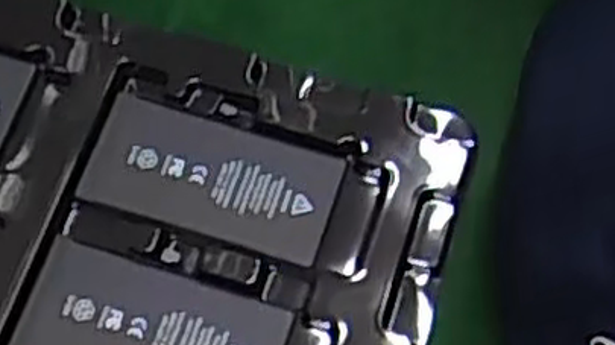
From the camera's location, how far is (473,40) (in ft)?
1.372

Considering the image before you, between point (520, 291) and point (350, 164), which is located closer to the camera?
point (520, 291)

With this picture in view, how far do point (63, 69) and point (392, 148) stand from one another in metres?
0.125

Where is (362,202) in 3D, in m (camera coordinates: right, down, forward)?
(0.019, 0.011, 0.376)

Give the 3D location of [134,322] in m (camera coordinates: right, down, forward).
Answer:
(-0.058, 0.050, 0.359)

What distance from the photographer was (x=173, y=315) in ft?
1.184

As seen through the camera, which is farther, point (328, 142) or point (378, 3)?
point (378, 3)

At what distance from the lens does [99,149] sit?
0.386 meters

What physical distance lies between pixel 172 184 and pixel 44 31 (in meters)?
0.080

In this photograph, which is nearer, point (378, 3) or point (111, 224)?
point (111, 224)

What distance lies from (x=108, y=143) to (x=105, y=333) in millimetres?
70

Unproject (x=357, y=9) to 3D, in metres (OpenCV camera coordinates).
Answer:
(0.020, -0.064, 0.430)

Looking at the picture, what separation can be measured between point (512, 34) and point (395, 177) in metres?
0.082

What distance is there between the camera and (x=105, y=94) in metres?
0.393

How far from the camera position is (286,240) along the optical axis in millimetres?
373

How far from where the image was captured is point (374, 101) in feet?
1.287

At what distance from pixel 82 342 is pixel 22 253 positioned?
0.040 meters

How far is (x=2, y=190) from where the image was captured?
37.9cm

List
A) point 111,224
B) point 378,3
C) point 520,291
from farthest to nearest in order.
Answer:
point 378,3 → point 111,224 → point 520,291

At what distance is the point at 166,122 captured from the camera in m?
0.388

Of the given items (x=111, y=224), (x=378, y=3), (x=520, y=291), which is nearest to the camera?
(x=520, y=291)

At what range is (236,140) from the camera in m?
0.386

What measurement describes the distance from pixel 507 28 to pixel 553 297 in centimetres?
13.5
